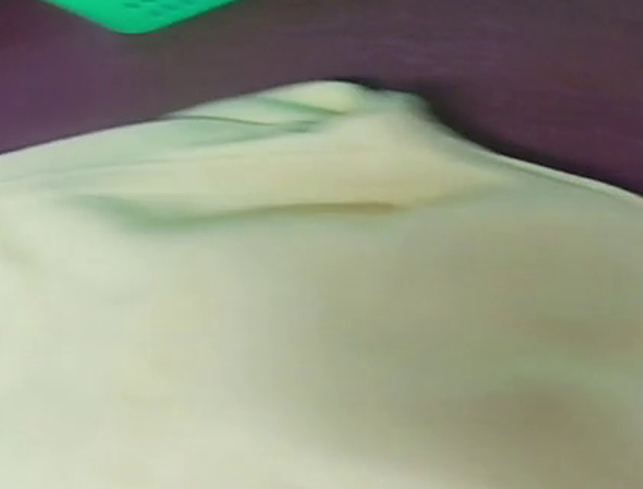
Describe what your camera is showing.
A pale, creamy cloth fills most of the view on a dark purplish surface, with part of a bright green object with small holes at the top edge.
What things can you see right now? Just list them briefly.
Pale cloth, green plastic object, dark purplish surface
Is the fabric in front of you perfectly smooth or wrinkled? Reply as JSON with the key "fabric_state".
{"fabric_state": "wrinkled"}
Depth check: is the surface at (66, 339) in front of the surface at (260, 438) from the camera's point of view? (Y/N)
N
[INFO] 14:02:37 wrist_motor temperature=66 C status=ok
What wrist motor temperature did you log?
The wrist motor temperature was logged as 66 C.
